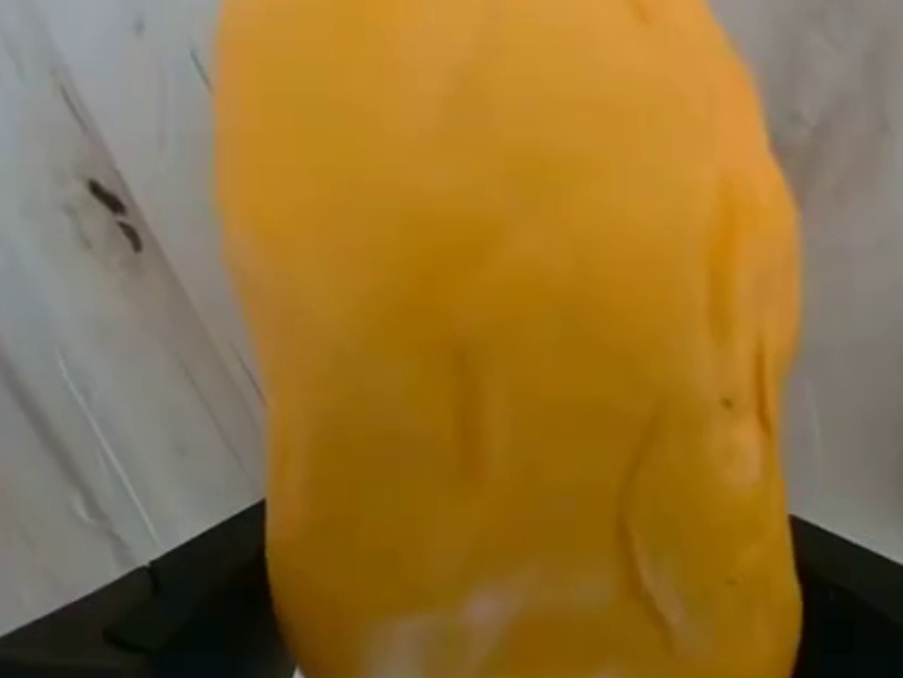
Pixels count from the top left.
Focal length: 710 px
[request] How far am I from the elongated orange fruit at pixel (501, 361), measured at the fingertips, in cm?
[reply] 5.3
